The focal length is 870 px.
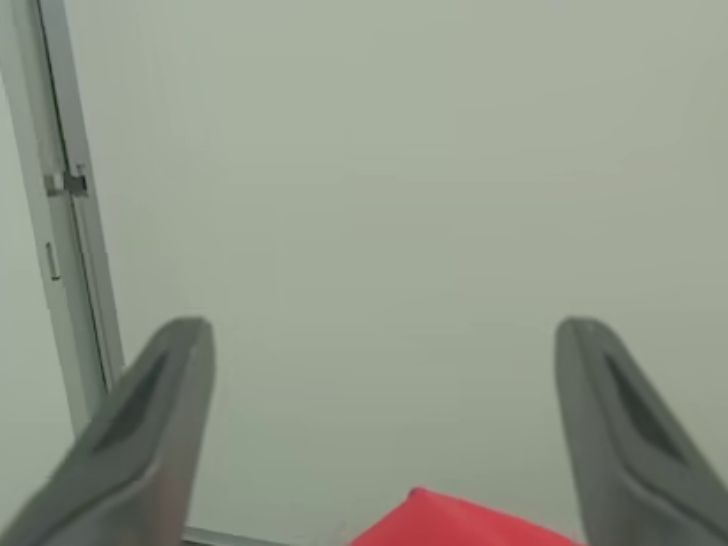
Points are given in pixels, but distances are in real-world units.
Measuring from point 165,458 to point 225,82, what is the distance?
734 millimetres

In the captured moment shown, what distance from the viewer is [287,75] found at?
765 millimetres

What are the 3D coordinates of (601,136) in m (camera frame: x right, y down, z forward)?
(0.191, -0.109, 0.698)

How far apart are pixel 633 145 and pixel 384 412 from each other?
34.8 cm

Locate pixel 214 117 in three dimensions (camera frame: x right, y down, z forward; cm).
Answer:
(-13.9, -14.5, 80.2)

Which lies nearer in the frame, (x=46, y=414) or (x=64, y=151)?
(x=46, y=414)

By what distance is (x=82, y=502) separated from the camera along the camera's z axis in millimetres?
77

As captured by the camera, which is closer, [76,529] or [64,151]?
[76,529]

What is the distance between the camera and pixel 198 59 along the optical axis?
78.7cm

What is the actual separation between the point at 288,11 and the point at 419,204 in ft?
0.659

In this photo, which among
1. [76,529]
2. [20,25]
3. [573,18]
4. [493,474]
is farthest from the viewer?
[493,474]

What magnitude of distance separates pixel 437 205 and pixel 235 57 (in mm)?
224

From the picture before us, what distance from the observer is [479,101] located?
2.362ft

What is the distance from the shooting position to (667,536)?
77 mm

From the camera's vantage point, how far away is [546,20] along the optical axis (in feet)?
2.237

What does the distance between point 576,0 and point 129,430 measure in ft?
2.135

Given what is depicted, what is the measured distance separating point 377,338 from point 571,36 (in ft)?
1.063

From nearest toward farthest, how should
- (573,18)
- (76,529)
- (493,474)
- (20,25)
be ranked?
(76,529) < (573,18) < (20,25) < (493,474)

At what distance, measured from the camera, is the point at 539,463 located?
81.4 cm

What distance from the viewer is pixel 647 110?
68.2cm

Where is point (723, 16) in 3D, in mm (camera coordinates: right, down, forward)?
(265, -189, 642)

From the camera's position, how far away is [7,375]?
28.78 inches

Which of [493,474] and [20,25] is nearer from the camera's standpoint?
[20,25]
